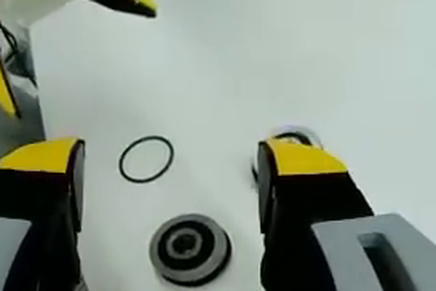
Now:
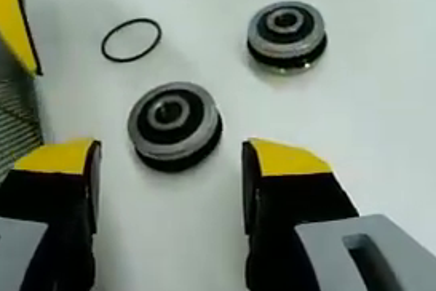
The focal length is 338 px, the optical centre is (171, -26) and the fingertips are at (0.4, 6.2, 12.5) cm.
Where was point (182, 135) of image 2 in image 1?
[198, 261]
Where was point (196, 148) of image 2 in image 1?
[210, 270]
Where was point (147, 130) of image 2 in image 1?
[167, 258]
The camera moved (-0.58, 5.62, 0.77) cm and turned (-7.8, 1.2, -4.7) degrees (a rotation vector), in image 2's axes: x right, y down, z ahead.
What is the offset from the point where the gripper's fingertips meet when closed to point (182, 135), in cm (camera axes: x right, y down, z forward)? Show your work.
Match in image 1: (198, 261)
Lens distortion: too large to triangulate
Estimated depth: about 13.1 cm
Right of the camera: about 0.5 cm
Down from the camera: about 6.8 cm
Offset = (right, down, depth) - fingertips = (0.5, 6.8, 13.1) - (0.4, 6.2, 12.5) = (0.1, 0.6, 0.6) cm
Between the fingers? maybe
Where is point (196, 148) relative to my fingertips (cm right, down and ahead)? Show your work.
Match in image 1: (210, 270)
Lens distortion: too large to triangulate
Estimated depth: about 12.7 cm
Right of the camera: about 1.0 cm
Down from the camera: about 7.2 cm
Offset = (right, down, depth) - fingertips = (1.0, 7.2, 12.7) - (0.4, 6.2, 12.5) = (0.6, 1.0, 0.2) cm
Between the fingers? maybe
